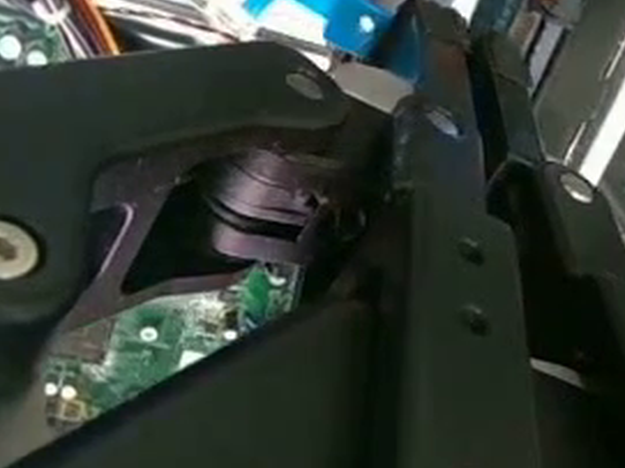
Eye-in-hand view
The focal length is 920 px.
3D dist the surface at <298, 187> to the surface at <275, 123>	1 cm
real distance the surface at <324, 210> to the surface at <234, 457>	5 cm
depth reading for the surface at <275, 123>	10 cm
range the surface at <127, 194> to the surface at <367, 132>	4 cm
